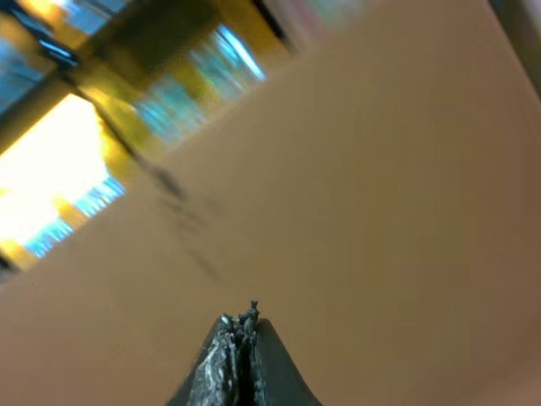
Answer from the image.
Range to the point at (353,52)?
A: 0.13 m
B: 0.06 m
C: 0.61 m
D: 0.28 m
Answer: C
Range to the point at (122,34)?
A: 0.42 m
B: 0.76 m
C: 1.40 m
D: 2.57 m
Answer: D
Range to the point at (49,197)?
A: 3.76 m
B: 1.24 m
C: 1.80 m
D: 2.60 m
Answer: D
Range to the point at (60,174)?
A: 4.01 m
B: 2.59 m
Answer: B
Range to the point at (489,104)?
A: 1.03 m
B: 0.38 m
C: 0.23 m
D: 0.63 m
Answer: D
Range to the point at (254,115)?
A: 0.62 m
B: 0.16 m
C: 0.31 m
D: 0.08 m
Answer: A
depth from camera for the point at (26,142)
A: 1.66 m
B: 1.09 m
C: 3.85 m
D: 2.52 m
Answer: D
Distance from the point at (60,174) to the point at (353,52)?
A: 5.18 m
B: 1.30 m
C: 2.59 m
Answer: C
